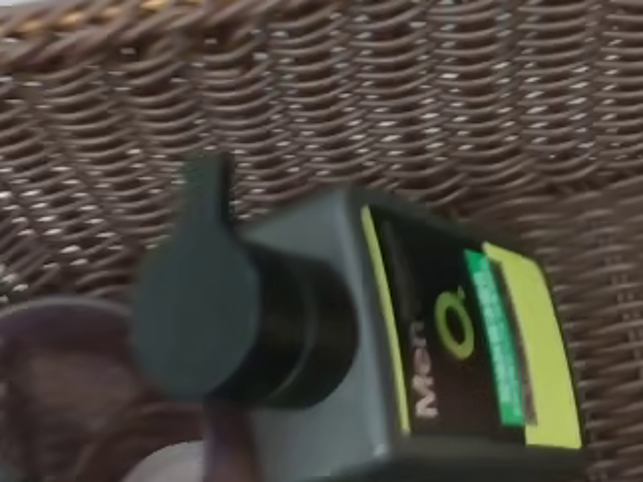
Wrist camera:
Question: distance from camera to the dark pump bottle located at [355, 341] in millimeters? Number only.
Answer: 245

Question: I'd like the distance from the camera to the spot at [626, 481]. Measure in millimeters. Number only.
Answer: 329

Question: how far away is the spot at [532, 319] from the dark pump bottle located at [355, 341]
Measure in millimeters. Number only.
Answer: 81

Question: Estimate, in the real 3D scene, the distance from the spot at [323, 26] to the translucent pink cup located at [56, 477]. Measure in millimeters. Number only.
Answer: 147

